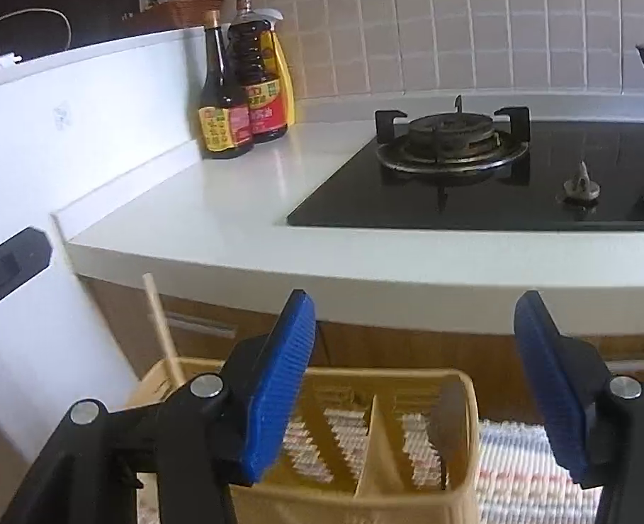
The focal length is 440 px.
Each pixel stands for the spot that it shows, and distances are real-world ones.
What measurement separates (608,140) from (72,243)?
79.1 cm

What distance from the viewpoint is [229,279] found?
1.389ft

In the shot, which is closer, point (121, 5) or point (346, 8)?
point (346, 8)

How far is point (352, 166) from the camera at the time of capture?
0.596 m

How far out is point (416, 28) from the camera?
75.0 centimetres

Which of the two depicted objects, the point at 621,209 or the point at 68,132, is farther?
the point at 68,132

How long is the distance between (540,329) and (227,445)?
0.073 m

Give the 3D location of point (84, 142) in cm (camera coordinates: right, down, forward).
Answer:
(-36.8, -16.0, 57.4)

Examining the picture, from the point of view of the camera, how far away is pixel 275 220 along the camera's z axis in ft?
1.618

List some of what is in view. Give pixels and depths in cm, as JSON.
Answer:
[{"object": "yellow basket", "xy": [392, 523], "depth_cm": 16.9}]

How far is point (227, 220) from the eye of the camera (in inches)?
20.31

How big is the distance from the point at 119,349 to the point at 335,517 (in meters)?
0.599

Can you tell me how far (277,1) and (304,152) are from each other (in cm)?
39.8

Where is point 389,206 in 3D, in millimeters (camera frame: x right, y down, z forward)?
(73, -60, 465)

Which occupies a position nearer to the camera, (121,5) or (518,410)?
(518,410)

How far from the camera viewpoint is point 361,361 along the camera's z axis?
0.420 metres

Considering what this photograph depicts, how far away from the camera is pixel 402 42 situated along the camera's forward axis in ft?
2.556

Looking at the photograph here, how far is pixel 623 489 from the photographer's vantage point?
0.155 ft
